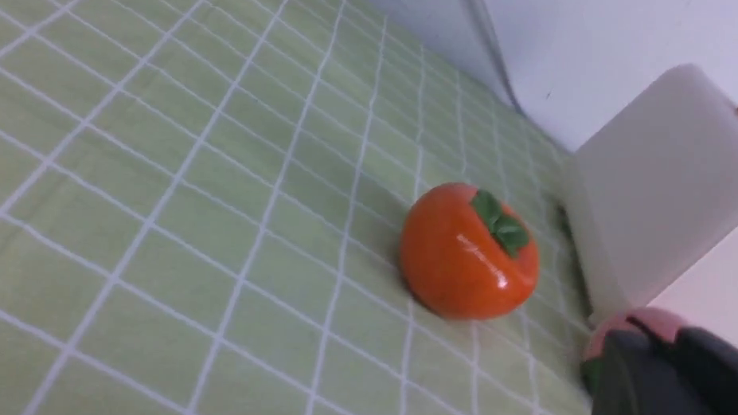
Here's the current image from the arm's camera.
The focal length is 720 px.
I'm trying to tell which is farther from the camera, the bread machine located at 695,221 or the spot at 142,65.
That's the bread machine located at 695,221.

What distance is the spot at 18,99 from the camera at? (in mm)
Approximately 305 millimetres.

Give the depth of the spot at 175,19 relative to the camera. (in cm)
Depth: 44.0 centimetres.

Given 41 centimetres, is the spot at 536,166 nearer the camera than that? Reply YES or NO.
NO

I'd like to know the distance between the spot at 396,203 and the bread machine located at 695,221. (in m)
Just about 0.197 metres.

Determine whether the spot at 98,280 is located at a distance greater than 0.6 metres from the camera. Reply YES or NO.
NO

